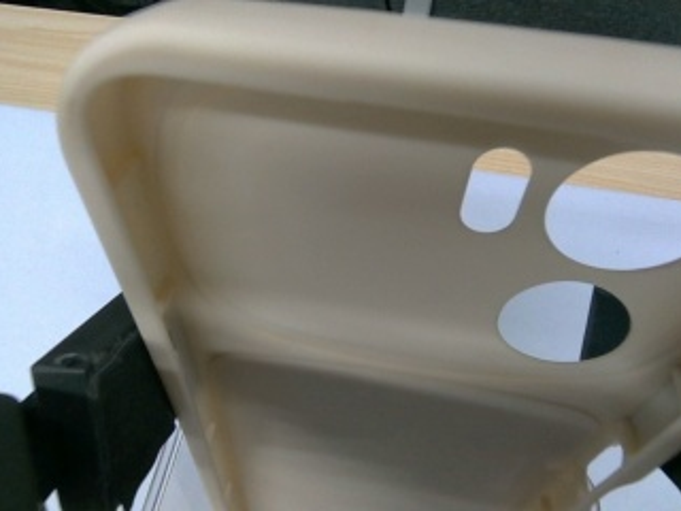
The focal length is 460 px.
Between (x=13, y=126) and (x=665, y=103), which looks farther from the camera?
(x=13, y=126)

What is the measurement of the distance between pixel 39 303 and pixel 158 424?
168mm

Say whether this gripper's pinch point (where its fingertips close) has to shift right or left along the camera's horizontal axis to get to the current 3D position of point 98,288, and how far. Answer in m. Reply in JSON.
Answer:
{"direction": "left", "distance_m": 0.120}

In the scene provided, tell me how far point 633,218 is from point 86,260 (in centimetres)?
25.1

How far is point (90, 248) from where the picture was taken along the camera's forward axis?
8.64 inches

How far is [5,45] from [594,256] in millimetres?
356

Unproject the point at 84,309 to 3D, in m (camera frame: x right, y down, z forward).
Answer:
(-0.115, 0.024, 0.207)

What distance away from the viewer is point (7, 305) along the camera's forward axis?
211mm

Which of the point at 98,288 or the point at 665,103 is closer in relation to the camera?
the point at 665,103

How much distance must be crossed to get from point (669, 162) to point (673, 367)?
0.193 metres

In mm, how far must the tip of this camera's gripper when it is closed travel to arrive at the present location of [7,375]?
181

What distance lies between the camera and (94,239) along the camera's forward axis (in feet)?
0.725

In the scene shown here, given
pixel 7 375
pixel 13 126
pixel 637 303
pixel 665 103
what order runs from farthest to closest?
pixel 13 126 > pixel 7 375 > pixel 637 303 > pixel 665 103

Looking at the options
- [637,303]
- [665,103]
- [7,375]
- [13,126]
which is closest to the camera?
[665,103]

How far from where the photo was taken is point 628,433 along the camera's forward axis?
76 millimetres

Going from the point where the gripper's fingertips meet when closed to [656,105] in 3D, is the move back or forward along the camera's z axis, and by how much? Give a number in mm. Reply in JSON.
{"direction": "back", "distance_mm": 69}

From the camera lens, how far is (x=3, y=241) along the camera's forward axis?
0.224 metres

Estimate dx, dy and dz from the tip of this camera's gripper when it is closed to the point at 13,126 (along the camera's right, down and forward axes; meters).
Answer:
(-0.187, -0.077, 0.138)

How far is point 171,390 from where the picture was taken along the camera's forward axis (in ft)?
0.268

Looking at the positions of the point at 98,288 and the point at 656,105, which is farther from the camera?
the point at 98,288

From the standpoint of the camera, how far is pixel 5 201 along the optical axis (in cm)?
23.3

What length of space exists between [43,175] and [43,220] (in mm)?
27

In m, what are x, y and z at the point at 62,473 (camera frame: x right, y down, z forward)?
(-0.041, 0.032, 0.068)

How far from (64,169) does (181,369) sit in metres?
0.207

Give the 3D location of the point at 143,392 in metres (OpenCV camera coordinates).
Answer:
(-0.032, 0.022, 0.075)

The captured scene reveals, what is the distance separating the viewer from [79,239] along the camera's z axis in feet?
0.727

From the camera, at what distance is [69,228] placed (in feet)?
0.736
